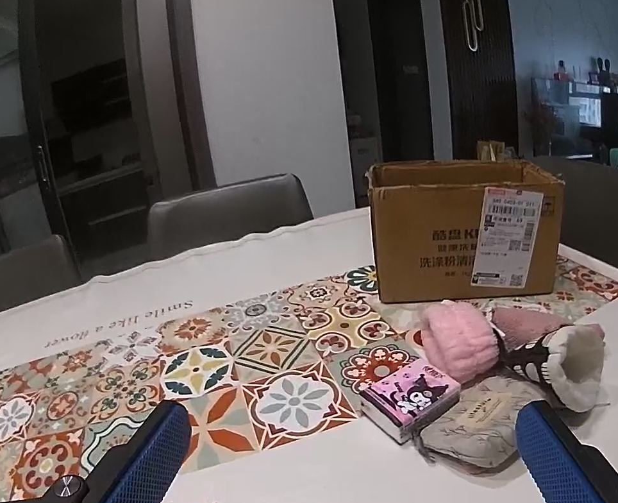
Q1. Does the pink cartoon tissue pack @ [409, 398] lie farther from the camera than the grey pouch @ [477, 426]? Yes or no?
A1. yes

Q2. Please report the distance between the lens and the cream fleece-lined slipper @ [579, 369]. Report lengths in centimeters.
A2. 25.9

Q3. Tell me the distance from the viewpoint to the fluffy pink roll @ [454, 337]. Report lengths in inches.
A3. 12.6

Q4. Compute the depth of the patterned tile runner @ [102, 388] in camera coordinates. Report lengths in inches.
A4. 15.9

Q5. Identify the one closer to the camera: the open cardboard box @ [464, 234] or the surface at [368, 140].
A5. open cardboard box @ [464, 234]

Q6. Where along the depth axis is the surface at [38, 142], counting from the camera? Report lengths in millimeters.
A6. 1370

